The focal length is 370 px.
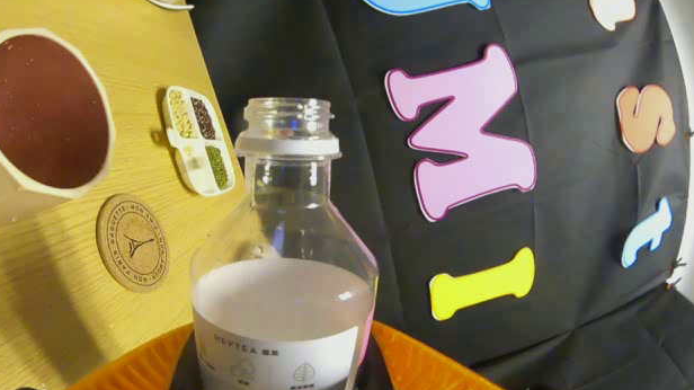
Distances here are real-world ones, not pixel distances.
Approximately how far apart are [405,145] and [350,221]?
206mm

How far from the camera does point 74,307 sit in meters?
0.158

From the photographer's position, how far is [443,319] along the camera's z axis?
0.846 metres

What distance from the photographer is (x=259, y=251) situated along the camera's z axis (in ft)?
0.324

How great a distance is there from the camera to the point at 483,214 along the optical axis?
77.0 centimetres

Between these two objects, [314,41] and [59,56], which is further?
[314,41]

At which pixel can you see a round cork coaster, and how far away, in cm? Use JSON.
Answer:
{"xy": [132, 241], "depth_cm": 22.5}

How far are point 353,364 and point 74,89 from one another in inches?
6.17

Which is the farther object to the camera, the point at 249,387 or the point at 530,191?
the point at 530,191

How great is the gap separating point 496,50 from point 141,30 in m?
0.656

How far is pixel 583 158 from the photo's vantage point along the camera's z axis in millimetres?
750

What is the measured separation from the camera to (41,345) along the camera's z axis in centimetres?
12.2

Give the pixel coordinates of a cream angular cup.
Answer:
(12, 130)

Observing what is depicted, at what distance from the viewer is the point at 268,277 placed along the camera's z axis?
0.315ft

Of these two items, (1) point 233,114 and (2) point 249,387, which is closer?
(2) point 249,387

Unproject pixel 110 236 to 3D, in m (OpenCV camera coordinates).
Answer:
(-0.153, 0.034, 0.206)

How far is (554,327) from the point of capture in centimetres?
89.5

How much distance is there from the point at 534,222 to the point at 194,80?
30.62 inches

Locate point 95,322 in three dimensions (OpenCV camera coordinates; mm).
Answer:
(-144, 91, 169)
